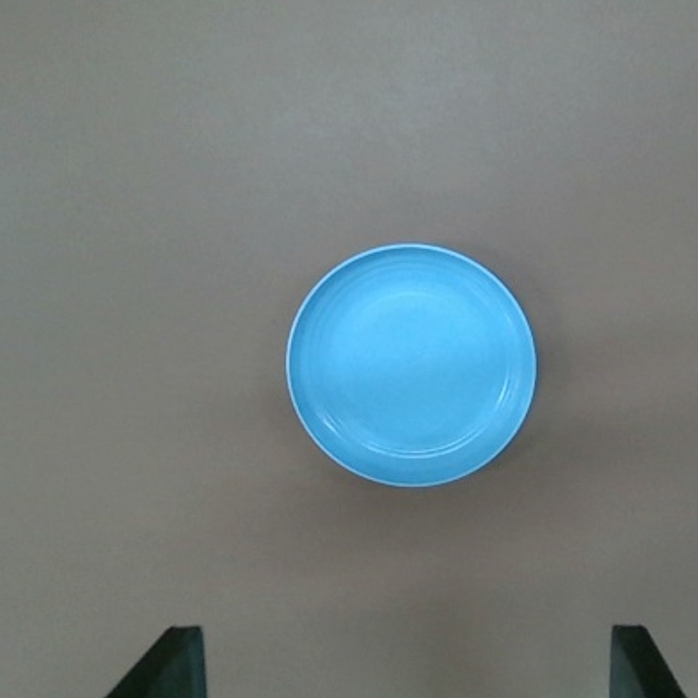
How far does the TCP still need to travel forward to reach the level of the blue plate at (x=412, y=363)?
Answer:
approx. 404 millimetres
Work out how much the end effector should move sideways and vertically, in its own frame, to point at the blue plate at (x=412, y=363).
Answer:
left: 23 millimetres, up: 41 millimetres
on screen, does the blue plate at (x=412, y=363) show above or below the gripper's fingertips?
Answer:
above
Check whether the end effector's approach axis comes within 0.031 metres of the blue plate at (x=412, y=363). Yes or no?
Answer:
no
